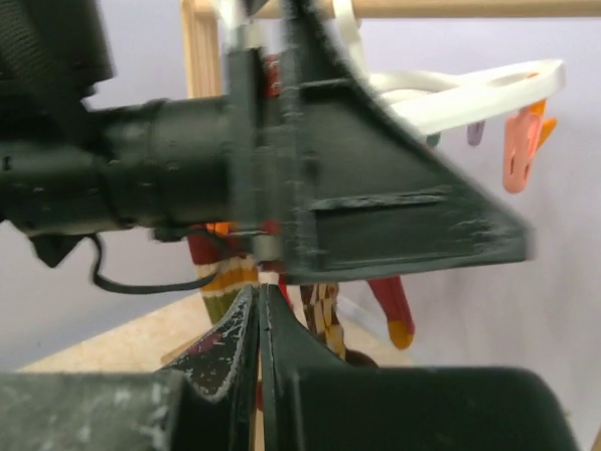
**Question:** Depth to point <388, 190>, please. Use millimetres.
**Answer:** 143 mm.

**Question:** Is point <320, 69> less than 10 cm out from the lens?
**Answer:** No.

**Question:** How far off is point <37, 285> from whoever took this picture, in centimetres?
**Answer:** 75.5 cm.

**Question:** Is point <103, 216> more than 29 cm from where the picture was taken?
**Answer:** No.

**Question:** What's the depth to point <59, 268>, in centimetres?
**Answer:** 77.3 cm.

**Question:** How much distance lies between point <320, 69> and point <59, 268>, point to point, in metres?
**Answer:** 0.788 m.

